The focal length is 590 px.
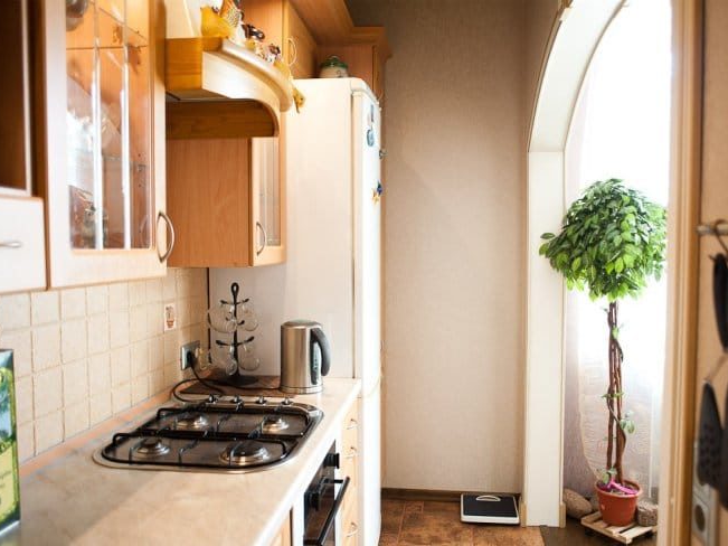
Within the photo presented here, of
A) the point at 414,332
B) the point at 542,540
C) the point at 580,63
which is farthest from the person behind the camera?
the point at 414,332

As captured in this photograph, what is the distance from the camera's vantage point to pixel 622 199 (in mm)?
2719

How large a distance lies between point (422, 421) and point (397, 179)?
1461 mm

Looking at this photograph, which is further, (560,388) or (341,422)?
(560,388)

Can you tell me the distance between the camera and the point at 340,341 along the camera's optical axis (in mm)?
2463

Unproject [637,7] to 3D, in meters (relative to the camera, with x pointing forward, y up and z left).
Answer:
(2.91, 1.34, -1.38)

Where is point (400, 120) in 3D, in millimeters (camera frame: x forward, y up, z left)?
(3490, 907, -221)

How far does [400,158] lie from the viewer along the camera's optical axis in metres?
3.49

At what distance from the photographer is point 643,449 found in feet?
10.4

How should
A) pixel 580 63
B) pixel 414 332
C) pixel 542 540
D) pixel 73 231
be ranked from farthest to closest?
pixel 414 332, pixel 542 540, pixel 580 63, pixel 73 231

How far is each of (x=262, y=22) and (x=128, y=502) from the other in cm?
189

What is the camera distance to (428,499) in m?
3.53

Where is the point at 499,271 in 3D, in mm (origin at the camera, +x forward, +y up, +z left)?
(3441, 10, -799)

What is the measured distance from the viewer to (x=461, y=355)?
3497 millimetres

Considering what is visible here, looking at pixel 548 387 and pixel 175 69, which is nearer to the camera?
pixel 175 69

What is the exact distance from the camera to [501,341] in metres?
3.45

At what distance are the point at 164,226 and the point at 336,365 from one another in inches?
46.1

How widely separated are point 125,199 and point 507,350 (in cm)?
259

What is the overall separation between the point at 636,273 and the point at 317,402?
1626 mm

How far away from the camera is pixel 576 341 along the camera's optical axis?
3.28 m

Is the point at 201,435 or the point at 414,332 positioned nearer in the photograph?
the point at 201,435

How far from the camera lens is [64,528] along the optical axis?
46.6 inches

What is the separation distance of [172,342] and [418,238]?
5.63 ft
